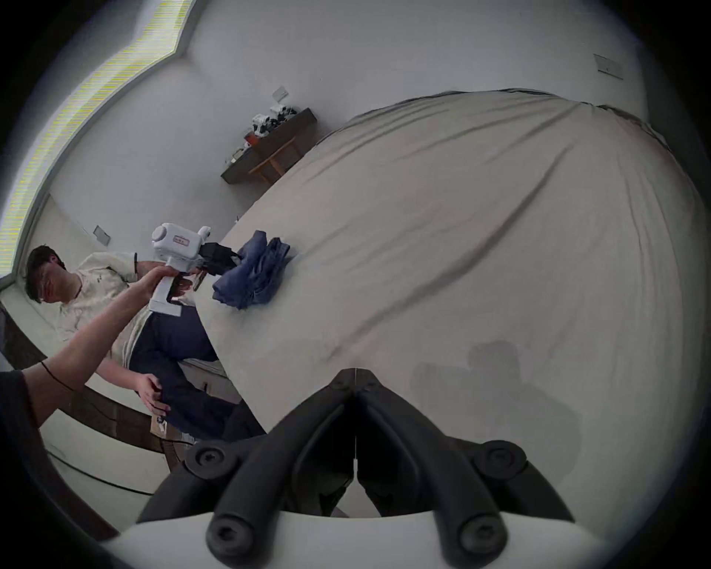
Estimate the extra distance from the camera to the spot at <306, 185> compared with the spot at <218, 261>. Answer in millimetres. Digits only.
283
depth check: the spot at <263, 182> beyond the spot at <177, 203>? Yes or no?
Yes
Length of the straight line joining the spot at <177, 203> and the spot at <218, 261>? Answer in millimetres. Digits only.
1910
